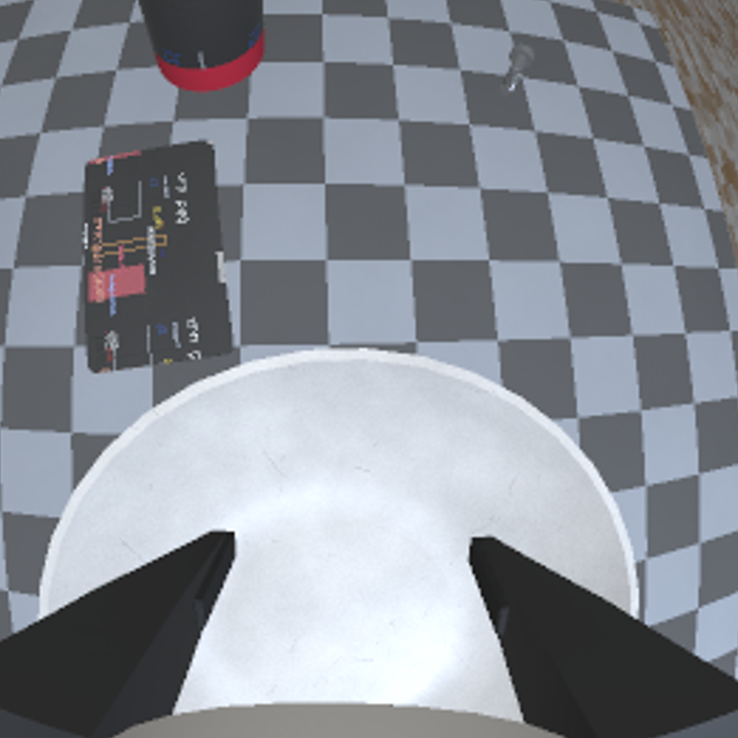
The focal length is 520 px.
- up or down in the picture so the gripper points at the card
Answer in a sentence.
- It's up.
- How far off is the bolt from whoever took this picture? Roughly is fine. Answer in a sentence.
- Its depth is about 21 cm.
- Give the vertical distance between the gripper's pointing direction and the bolt in the hand-mounted camera view. Roughly is fine. Tell me briefly.
- Just 18 cm up.
- Distance from the jaw tips to the card along the approach axis? Roughly is fine. Tell me briefly.
- Close to 5 cm.
- Is the tool tip closer to pixel x=74, y=123 or the bowl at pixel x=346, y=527? Answer in a sentence.
- Closest is the bowl.
- How much more forward travel do the fingers need to be level with pixel x=456, y=575? Roughly is fine. Tell me briefly.
- Around 2 cm forward.
- which direction should the robot hand go, and how much, to face pixel x=456, y=575 straight on
Roughly is fine. Tell me briefly.
- About 4 cm right and 2 cm down.
